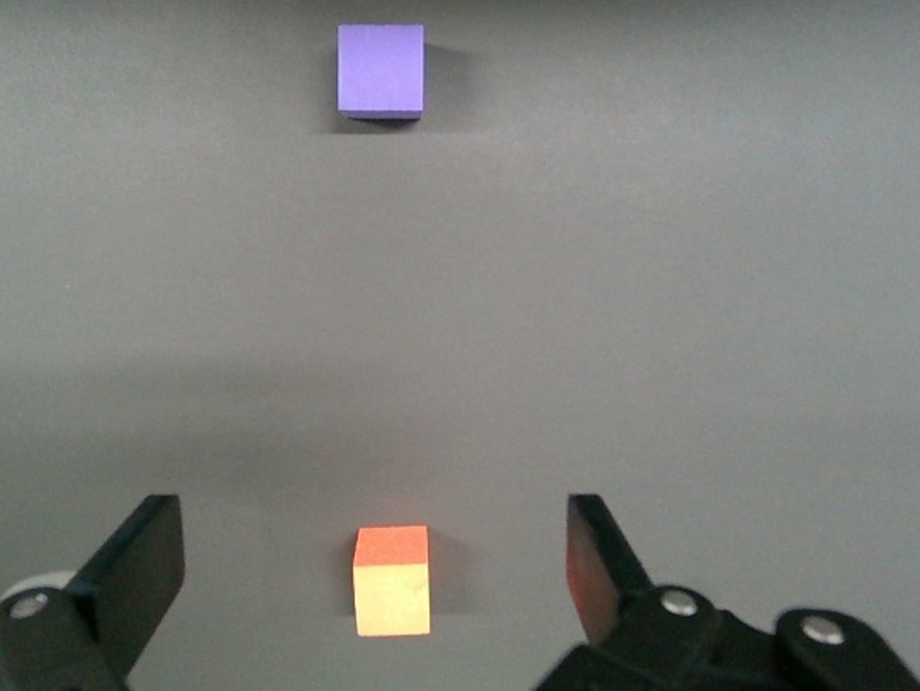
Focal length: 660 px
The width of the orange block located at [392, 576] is 0.06 meters.
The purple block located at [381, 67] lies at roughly 0.46 meters from the camera.
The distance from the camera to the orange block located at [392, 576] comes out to 0.53 meters.
